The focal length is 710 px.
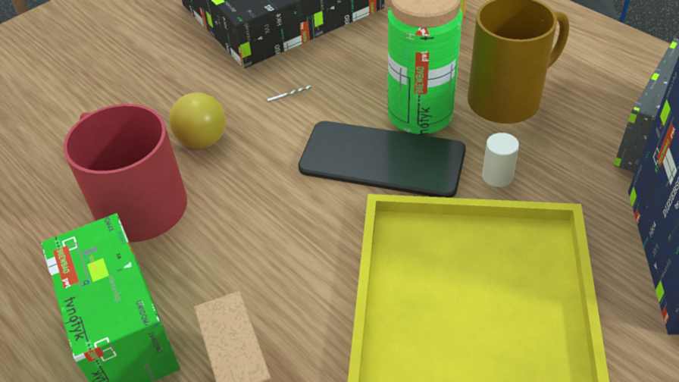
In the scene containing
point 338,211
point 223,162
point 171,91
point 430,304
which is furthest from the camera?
point 171,91

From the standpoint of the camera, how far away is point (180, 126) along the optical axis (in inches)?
27.70

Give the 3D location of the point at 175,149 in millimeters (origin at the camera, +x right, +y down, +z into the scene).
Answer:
(-171, -43, 742)

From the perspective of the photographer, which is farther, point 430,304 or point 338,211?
point 338,211

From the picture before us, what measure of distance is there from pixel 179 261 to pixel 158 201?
0.057 meters

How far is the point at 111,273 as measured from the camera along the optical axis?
0.547 m

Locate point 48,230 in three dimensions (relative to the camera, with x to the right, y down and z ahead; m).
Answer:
(-0.277, 0.038, 0.675)

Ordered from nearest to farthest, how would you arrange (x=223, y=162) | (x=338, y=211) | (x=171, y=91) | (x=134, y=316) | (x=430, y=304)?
1. (x=134, y=316)
2. (x=430, y=304)
3. (x=338, y=211)
4. (x=223, y=162)
5. (x=171, y=91)

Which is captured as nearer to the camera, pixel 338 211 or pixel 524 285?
pixel 524 285

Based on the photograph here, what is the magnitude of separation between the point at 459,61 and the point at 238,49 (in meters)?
0.254

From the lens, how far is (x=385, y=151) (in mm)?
714

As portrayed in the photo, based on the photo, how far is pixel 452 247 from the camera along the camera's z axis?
635 millimetres

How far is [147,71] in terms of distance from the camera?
2.735 ft

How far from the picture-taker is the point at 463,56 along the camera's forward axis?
824 millimetres

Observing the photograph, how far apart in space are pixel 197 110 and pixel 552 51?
37.9cm

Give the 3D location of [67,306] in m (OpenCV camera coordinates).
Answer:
(-0.202, 0.086, 0.528)

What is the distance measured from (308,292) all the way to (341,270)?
36mm

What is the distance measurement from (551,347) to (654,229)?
140 mm

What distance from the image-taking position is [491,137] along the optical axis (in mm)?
667

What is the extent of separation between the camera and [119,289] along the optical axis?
53.6 cm

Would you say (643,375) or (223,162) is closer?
(643,375)

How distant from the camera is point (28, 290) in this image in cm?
62.9

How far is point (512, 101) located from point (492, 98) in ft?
0.066
